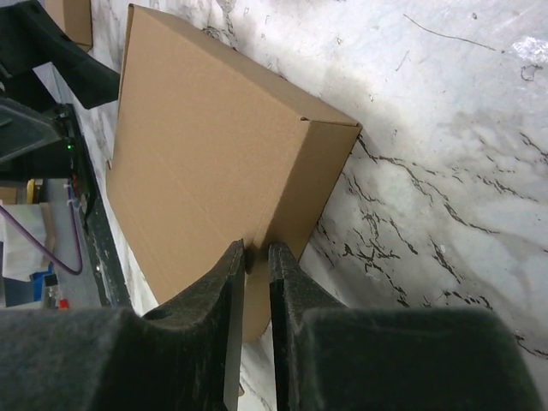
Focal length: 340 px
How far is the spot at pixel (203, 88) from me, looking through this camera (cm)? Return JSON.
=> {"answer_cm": 16.8}
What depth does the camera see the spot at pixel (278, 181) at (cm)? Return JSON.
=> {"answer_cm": 13.1}
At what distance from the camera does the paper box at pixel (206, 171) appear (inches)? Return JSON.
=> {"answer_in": 6.7}
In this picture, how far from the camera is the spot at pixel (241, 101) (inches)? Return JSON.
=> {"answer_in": 5.7}
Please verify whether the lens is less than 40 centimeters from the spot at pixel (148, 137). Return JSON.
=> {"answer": true}
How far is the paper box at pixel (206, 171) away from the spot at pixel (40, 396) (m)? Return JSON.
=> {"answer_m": 0.147}
